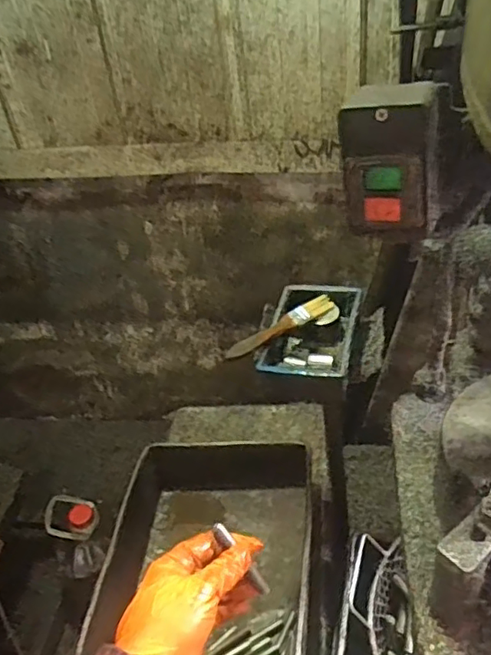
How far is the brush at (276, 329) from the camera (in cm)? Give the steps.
Edge pixels: (224, 355), (331, 301)
Real span across the view ≈ 13.7 cm
Span in the image = √((331 - 224)² + (355 - 301)²) = 120 px
Focal length ≈ 590 px
Distance = focal length × real span / span in the image = 590 × 13.7 / 120 = 67.4 cm
